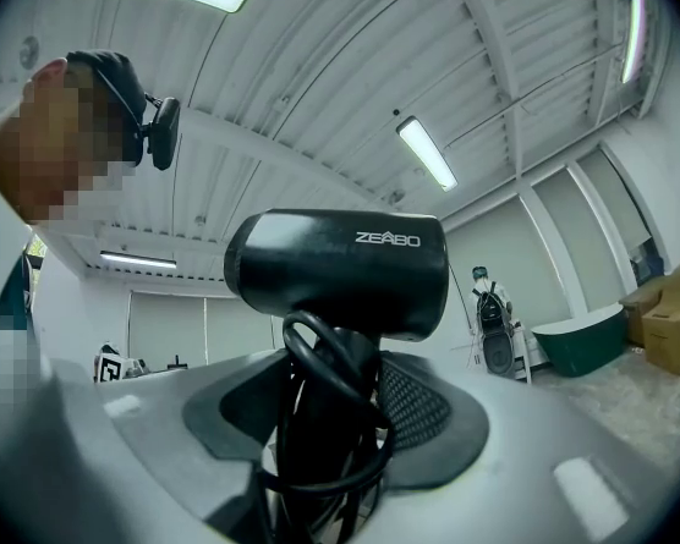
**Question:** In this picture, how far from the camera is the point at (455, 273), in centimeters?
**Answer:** 296.5cm

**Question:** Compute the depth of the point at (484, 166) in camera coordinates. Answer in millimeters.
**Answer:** 2084mm

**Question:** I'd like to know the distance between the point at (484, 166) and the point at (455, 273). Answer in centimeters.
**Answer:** 178.1cm

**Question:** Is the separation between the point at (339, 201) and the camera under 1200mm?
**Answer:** No

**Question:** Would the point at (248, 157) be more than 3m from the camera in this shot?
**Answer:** No

